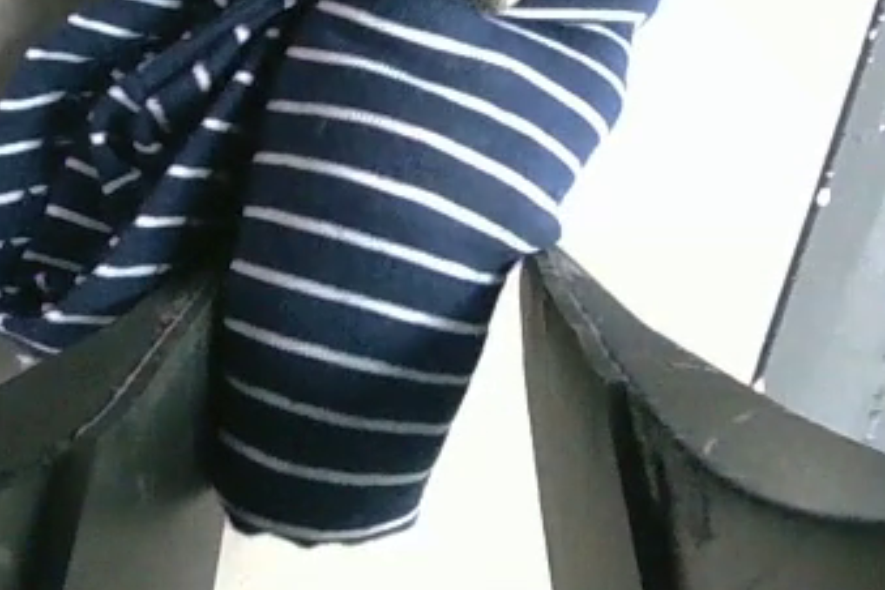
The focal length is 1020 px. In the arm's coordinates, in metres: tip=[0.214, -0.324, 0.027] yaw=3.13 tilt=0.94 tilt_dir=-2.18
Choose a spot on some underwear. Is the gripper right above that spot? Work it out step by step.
Underwear: at (374, 170)
Going straight down, the gripper lands at: (380, 276)
Gap right in the picture: about -0.015 m
Gap up in the picture: about 0.020 m
Picture right, in the arm's axes = (cos(yaw), sin(yaw)) = (cos(3.13), sin(3.13)) = (-1.000, 0.012)
Picture up, in the arm's axes = (-sin(yaw), cos(yaw)) = (-0.012, -1.000)
Move = gap right * picture right + gap up * picture up = -0.015 * (-1.000, 0.012) + 0.020 * (-0.012, -1.000) = (0.015, -0.020) m
Goal = tip + move = (0.214, -0.324) + (0.015, -0.020) = (0.229, -0.344) m
Distance to move = sqrt(0.015^2 + (-0.020)^2) = 0.025 m
Lined up (within 0.02 m)? 0.025 >= 0.02, so no
